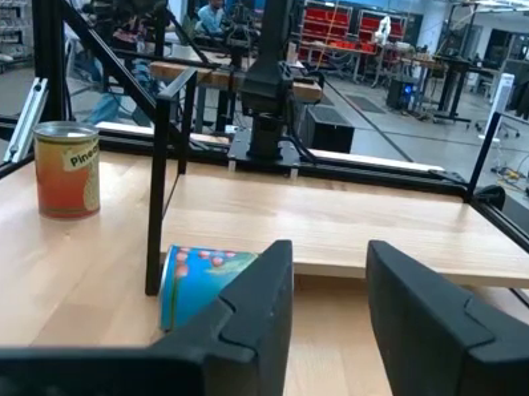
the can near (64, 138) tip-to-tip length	110 millimetres
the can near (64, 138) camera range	457 millimetres
